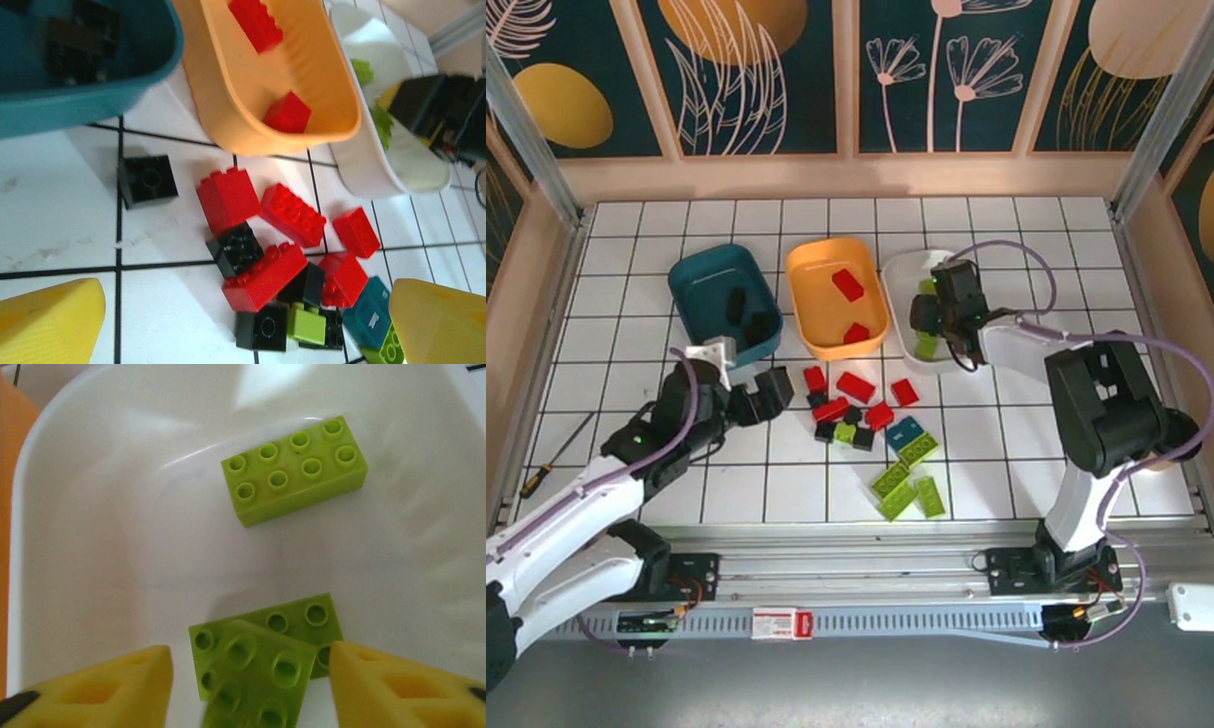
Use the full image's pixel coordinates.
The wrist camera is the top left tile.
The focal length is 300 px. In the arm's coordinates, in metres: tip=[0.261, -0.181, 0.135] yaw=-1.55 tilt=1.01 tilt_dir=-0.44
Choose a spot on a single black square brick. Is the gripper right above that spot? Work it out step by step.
Single black square brick: pixel (148, 180)
Spot straight below the gripper: (131, 301)
Gap right in the picture ≈ -0.005 m, after correcting for the viewing angle (in raw pixels, the point is right of the landing spot)
Gap up in the picture ≈ 0.074 m
Picture right, in the arm's axes = (cos(yaw), sin(yaw)) = (cos(-1.55), sin(-1.55)) = (0.021, -1.000)
Picture up, in the arm's axes = (-sin(yaw), cos(yaw)) = (1.000, 0.021)
Move = gap right × picture right + gap up × picture up = -0.005 × (0.021, -1.000) + 0.074 × (1.000, 0.021) = (0.074, 0.007) m
Target = tip + move = (0.261, -0.181) + (0.074, 0.007) = (0.335, -0.174) m
Length of the move = √(0.074² + 0.007²) = 0.074 m
Lined up (within 0.02 m)? 0.074 ≥ 0.02, so no
